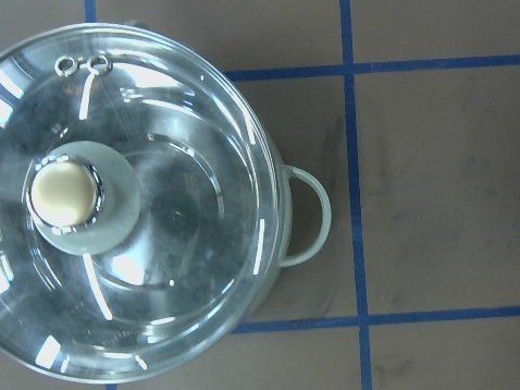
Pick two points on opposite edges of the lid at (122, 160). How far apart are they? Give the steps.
True size ≈ 24.3 cm
Opposite edges: (122, 26), (122, 380)
Size in the image = 380 - 26 = 354 px
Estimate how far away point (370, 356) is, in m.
0.480
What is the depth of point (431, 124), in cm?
47.6
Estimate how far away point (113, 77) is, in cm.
37.5
